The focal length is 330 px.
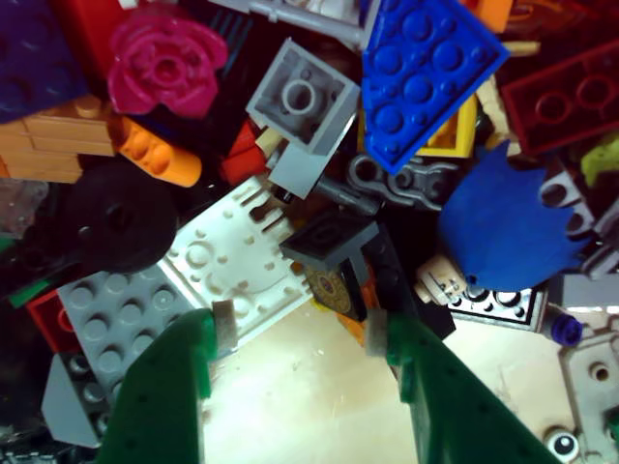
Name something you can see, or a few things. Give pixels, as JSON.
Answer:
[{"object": "blue studded plate", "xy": [426, 69]}, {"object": "grey studded plate", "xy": [111, 313]}, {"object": "white grooved plate", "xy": [227, 262]}]

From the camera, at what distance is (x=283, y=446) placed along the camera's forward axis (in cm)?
9.0
